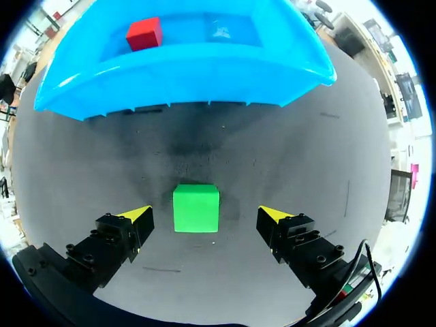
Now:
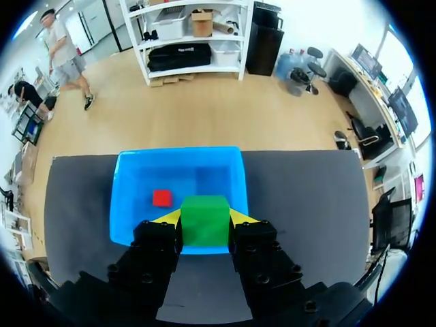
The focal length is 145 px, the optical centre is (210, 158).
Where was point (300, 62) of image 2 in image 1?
[307, 9]
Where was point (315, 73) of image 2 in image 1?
[323, 23]
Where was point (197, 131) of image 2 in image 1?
hidden
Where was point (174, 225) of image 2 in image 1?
on the gripper
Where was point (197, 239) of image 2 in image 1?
moved
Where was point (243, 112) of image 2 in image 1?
hidden
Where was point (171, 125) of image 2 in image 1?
hidden
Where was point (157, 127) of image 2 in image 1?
hidden
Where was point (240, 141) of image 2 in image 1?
hidden
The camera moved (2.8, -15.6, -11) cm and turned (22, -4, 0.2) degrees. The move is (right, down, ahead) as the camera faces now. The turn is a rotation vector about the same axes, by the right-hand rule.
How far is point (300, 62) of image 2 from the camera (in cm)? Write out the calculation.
Match in image 1: (307, 9)
Lens distortion: too large to triangulate
Depth ≈ 125.2 cm
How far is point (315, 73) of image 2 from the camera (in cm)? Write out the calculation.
Match in image 1: (323, 23)
Lens distortion: too large to triangulate
Depth ≈ 119.5 cm
